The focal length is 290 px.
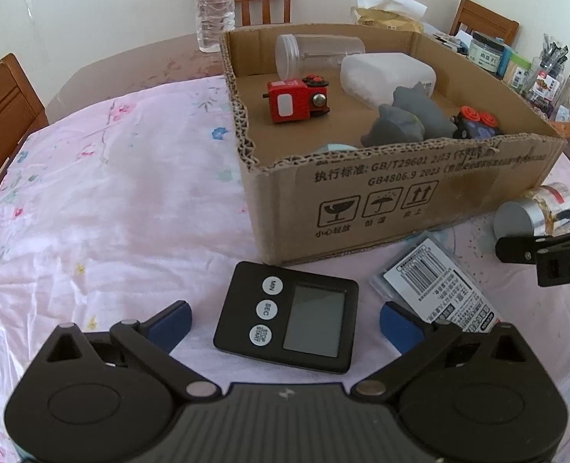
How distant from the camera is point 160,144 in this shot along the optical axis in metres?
0.23

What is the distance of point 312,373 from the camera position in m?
0.13

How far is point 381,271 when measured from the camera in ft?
0.51

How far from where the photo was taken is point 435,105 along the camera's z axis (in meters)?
0.19

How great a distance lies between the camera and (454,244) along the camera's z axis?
6.88 inches

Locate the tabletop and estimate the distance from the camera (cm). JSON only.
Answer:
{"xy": [108, 193], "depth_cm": 19.7}

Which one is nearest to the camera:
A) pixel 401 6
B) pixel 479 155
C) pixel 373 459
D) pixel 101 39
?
pixel 373 459

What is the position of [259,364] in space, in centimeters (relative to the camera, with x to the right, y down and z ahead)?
(-1.3, 6.6, 13.4)

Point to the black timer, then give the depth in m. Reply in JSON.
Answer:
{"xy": [288, 316], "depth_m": 0.140}

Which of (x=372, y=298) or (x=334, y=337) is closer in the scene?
(x=334, y=337)

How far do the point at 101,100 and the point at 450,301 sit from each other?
455 mm

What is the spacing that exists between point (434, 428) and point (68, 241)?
0.761 ft

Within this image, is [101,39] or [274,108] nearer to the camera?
[274,108]

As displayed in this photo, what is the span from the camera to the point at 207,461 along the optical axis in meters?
0.04

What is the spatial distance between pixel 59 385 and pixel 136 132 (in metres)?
0.26

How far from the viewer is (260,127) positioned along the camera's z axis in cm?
22.0

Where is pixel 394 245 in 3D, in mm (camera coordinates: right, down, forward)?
(69, 9, 173)

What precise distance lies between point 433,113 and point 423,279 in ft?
0.40

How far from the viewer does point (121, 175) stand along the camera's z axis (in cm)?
21.0
